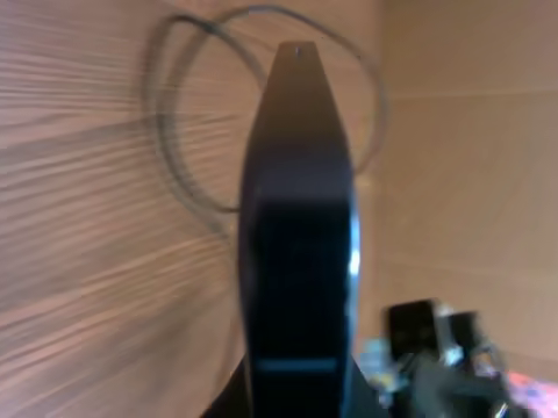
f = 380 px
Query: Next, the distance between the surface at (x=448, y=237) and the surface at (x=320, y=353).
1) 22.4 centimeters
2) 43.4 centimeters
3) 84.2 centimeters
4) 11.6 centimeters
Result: 3)
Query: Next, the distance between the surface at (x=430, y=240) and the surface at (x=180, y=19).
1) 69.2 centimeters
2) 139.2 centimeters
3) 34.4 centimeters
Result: 1)
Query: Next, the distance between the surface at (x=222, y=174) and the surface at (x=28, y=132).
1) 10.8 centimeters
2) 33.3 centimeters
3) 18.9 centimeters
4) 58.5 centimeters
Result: 3)
